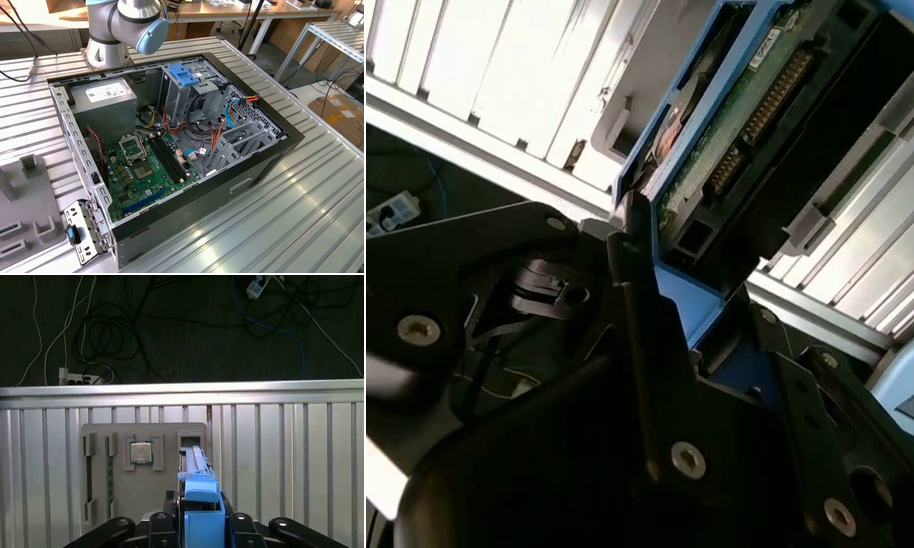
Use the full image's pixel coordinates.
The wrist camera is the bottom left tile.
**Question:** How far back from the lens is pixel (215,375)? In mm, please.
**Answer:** 1197 millimetres.

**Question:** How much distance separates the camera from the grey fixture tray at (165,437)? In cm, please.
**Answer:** 36.7 centimetres.

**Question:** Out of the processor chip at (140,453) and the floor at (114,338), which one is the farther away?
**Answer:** The floor.

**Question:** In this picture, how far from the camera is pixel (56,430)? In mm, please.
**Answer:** 379 millimetres.

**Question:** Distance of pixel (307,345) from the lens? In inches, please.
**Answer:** 47.1 inches.

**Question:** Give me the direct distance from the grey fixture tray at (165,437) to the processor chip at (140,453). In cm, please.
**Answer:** 4.6 centimetres.

